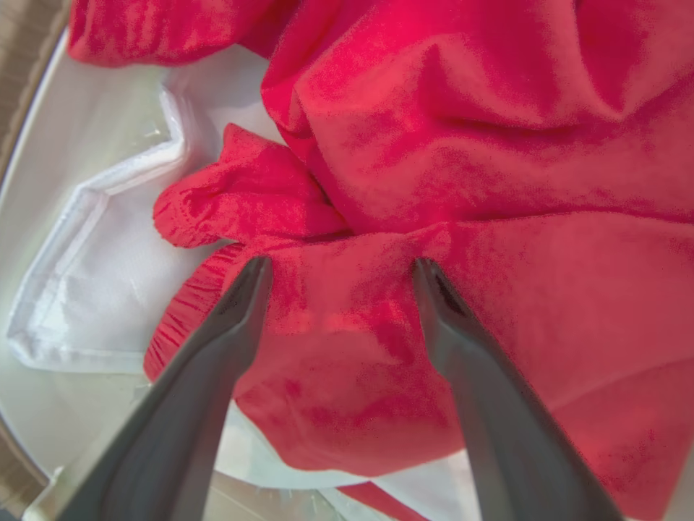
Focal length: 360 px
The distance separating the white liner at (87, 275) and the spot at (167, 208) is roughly 3.7 cm.
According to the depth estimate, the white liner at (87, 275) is 11.8 cm from the camera.
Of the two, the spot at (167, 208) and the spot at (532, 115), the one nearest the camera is the spot at (532, 115).
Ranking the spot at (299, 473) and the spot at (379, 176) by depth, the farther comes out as the spot at (299, 473).
